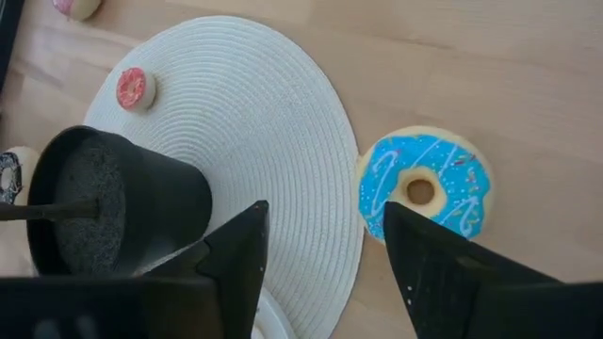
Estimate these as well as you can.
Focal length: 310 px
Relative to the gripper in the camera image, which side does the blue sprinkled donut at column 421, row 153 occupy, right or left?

Right

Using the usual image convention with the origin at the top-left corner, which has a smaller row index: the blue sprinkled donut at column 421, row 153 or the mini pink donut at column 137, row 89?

The mini pink donut

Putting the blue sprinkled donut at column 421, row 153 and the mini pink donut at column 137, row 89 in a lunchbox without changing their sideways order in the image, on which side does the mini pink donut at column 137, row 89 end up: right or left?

Left

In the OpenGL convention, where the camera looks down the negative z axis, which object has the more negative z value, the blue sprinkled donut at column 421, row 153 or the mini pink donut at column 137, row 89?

The mini pink donut

